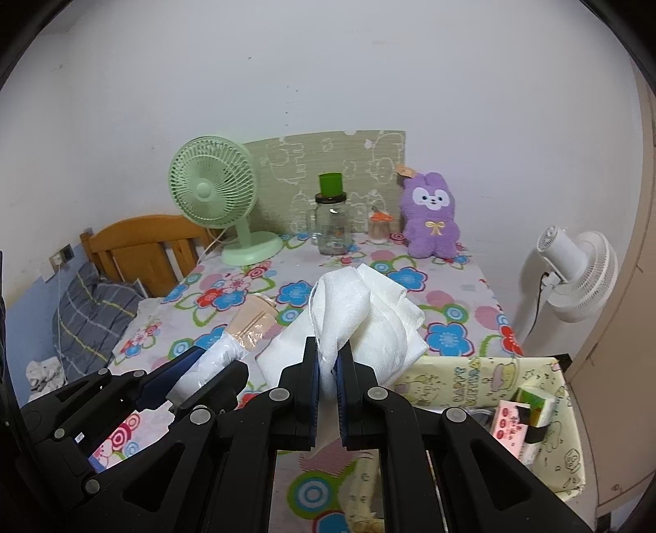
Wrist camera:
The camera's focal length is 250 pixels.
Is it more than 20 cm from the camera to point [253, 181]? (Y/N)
Y.

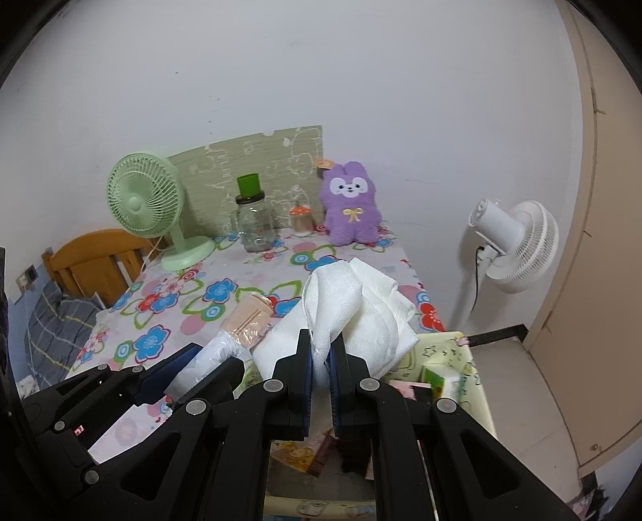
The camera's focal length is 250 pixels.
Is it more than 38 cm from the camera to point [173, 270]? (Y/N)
Y.

